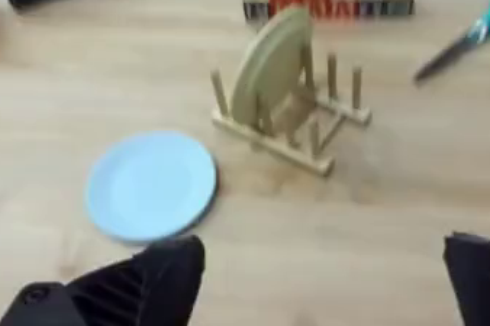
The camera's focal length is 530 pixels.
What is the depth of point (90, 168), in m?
0.49
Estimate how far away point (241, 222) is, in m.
0.45
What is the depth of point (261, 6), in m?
0.56
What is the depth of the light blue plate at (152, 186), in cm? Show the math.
True size ≈ 11.7 cm
Edges: (85, 205), (216, 169)
Apparent size = √((216 - 85)² + (205 - 169)²) = 136 px
Distance = focal length · true size / apparent size = 530 · 11.7 / 136 = 45.6 cm
